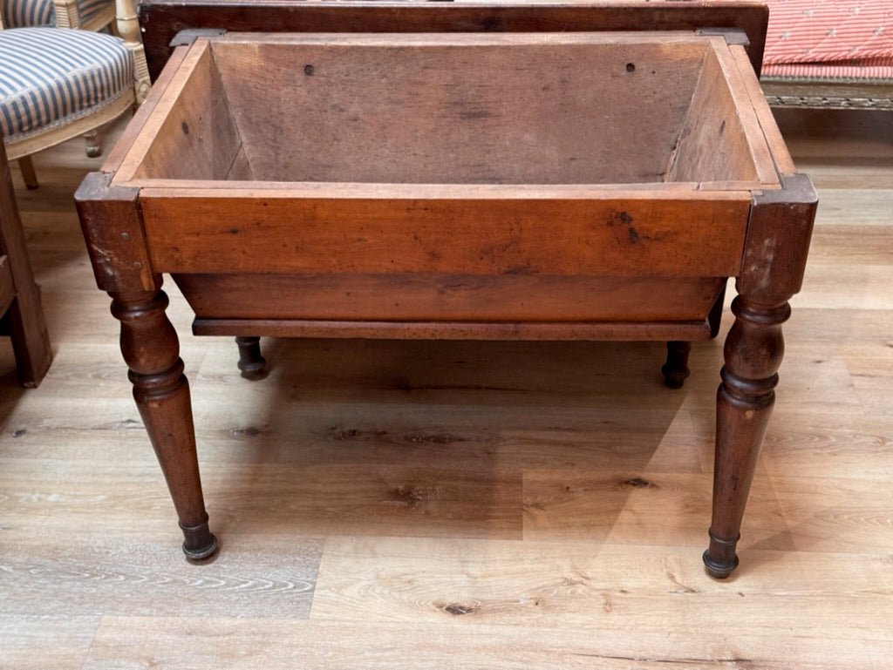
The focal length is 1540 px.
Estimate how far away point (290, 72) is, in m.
2.584
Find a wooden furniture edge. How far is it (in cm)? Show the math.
Pixel: (453, 329)
Opposite edges: (192, 326), (706, 333)
Size in the image = √((706 − 192)² + (333 − 326)²) = 514 px
True size ≈ 74.5 cm
Depth = focal length × true size / size in the image = 1540 × 74.5 / 514 = 223.2 cm
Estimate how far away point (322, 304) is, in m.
2.211
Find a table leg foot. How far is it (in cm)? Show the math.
Pixel: (741, 419)
Opposite edges: (717, 574), (760, 304)
Size in the image = √((760 − 717)² + (574 − 304)²) = 273 px
True size ≈ 39.1 cm
Depth = focal length × true size / size in the image = 1540 × 39.1 / 273 = 220.6 cm
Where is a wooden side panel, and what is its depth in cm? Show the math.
Pixel: (448, 233)
Opposite edges: (149, 233), (743, 237)
Size in the image = √((743 − 149)² + (237 − 233)²) = 594 px
True size ≈ 80.0 cm
Depth = focal length × true size / size in the image = 1540 × 80.0 / 594 = 207.4 cm
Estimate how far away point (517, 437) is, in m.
2.687
